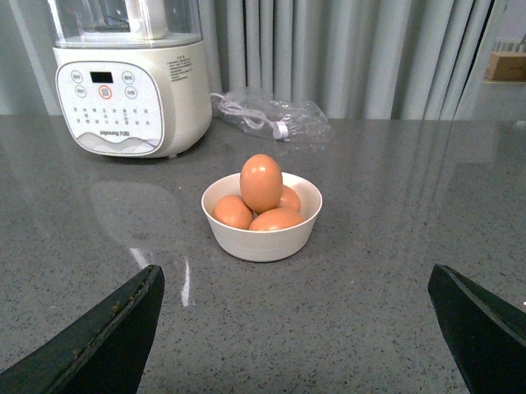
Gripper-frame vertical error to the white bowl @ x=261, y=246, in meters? The up/down offset of the white bowl @ x=261, y=246 from the tool axis, in the gripper's own frame, is 0.110 m down.
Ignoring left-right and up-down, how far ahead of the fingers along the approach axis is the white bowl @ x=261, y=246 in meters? The approach-axis offset between the TCP and the white bowl is 0.155 m.
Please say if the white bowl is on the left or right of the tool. Relative to my fingers, the white bowl is on my left.
